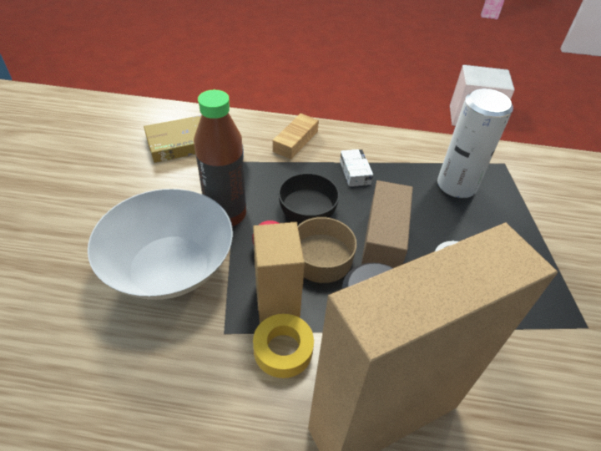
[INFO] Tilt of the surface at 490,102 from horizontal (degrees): 0°
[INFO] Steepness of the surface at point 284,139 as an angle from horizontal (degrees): 1°
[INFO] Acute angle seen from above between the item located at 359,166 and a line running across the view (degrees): 80°
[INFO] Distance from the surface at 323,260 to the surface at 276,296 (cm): 10.7 cm
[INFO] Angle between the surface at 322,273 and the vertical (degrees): 2°
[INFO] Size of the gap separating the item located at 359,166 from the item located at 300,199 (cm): 3.3 cm
